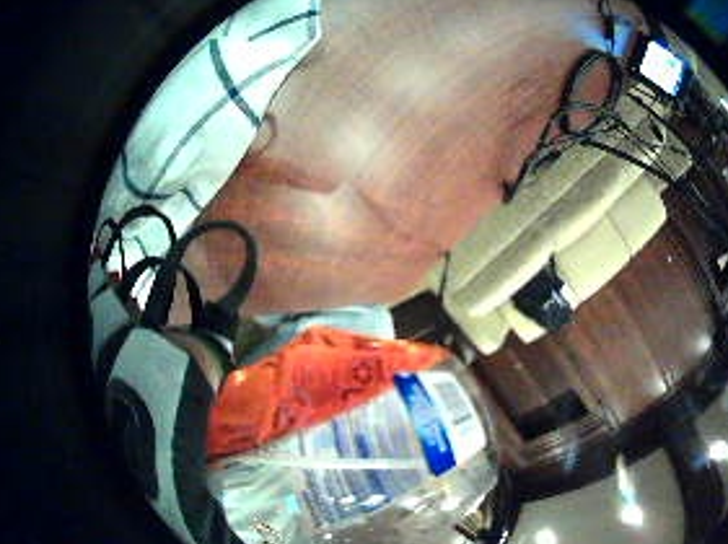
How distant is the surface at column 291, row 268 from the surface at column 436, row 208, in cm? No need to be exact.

about 17 centimetres

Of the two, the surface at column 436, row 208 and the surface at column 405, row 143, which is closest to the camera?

the surface at column 405, row 143

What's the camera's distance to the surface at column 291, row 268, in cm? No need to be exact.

about 20 centimetres

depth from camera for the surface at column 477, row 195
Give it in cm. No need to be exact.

about 21 centimetres

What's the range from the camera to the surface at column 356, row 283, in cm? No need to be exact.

about 27 centimetres

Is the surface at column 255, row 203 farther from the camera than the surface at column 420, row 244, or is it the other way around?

the surface at column 420, row 244

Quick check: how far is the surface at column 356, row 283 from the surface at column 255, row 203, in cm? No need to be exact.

about 17 centimetres

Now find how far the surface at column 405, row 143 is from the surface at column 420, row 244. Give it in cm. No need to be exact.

about 15 centimetres

